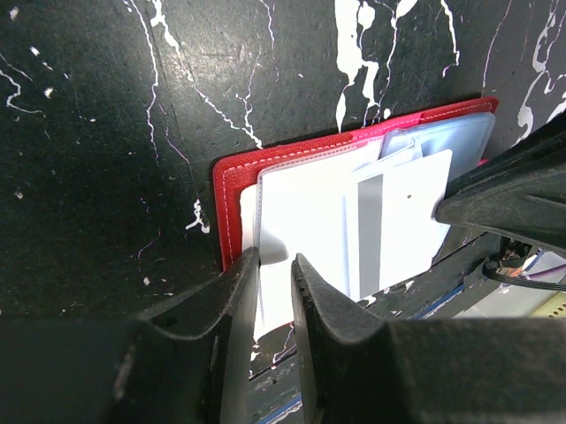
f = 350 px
- Estimate how far the card holder at pixel 230,203 lies from pixel 217,261 in the physical scene. Use centimetres.
- 2.9 cm
- Where along the depth axis is pixel 486,123, counting from the camera? Use centimetres.
- 17.8 cm
- Is pixel 204,223 in front of pixel 32,135, as seen from the camera?
- no
- If you stretched a string from pixel 486,123 straight to pixel 32,135, how long would it be? Use centimetres.
- 19.6 cm
- Tell me how far into the scene the card holder at pixel 230,203 sits, measured from the camera. Use centimetres.
- 12.9 cm
- How much distance separates the camera from pixel 217,261? Use centimetres.
- 14.4 cm
- what depth is pixel 450,109 at
Use centimetres.
- 16.8 cm
- In this picture, how far from the camera is pixel 77,59? Use centimetres.
- 8.3 cm
